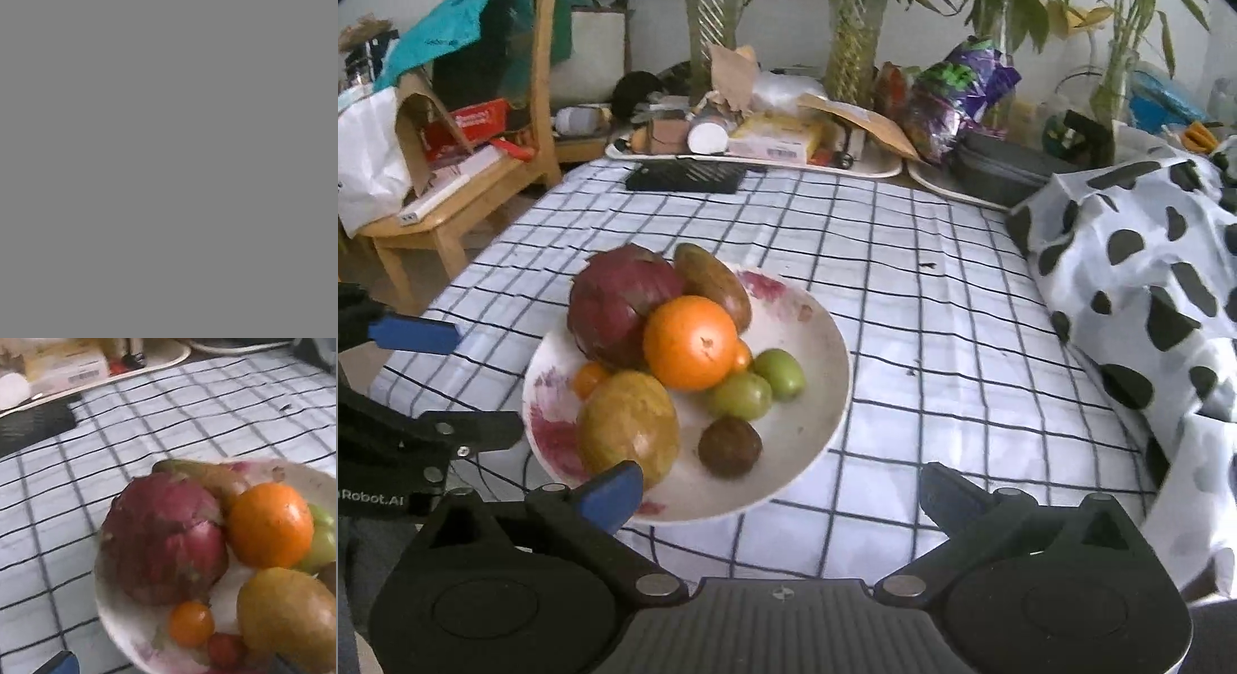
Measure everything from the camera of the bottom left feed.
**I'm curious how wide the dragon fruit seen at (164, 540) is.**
7cm.

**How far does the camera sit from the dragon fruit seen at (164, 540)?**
21cm.

